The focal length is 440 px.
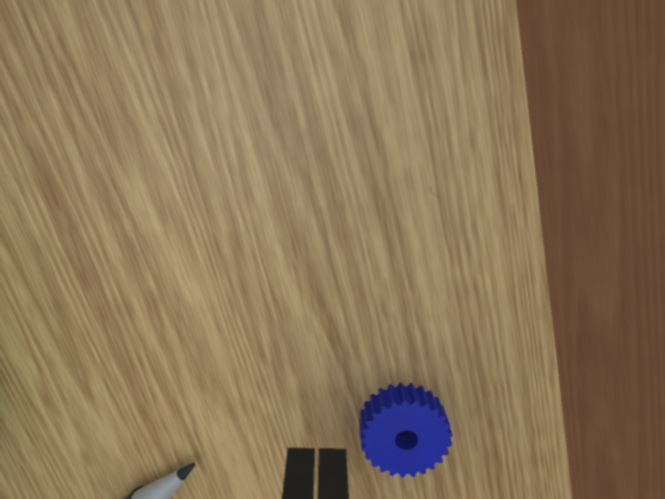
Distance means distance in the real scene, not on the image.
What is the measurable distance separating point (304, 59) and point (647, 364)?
173 millimetres

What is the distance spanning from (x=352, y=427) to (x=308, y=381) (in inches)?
1.12

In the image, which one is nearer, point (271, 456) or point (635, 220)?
point (635, 220)

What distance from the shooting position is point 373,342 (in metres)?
0.169

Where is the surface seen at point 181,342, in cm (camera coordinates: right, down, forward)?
(-5.9, 3.6, 17.0)

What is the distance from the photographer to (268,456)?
18.5 centimetres

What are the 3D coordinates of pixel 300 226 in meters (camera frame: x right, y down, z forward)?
(-0.011, -0.008, 0.156)

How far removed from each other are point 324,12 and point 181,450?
0.579 ft

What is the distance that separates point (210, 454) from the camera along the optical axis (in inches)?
7.27

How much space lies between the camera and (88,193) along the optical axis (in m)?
0.154

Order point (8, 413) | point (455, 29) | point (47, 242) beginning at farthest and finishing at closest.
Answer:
point (8, 413) → point (47, 242) → point (455, 29)

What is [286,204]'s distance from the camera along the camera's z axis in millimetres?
154

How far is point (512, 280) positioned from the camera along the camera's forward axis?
16.1 centimetres

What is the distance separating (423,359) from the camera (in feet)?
0.560

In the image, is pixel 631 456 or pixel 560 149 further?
pixel 631 456

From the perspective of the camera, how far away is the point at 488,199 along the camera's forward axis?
0.153m

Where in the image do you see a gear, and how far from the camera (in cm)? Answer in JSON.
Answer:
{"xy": [398, 417], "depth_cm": 16.4}

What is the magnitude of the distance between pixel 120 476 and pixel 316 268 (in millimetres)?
128
